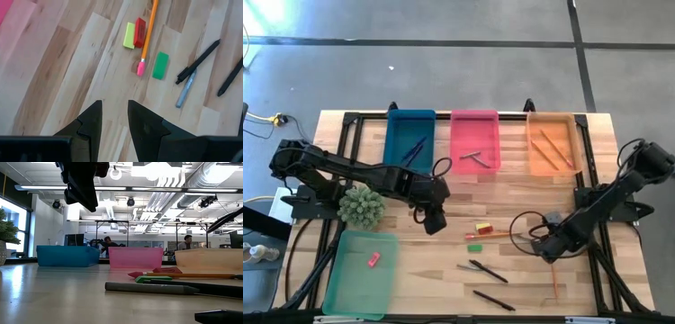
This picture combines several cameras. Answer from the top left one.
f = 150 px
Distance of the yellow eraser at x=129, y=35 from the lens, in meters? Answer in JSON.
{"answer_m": 0.266}
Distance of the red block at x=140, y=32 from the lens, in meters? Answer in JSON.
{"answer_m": 0.260}
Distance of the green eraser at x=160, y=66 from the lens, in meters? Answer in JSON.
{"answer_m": 0.270}
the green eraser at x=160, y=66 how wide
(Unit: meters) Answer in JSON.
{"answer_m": 0.025}
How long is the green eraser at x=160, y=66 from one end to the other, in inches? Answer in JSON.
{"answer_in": 2.0}
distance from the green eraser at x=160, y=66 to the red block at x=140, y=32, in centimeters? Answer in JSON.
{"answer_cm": 7.3}
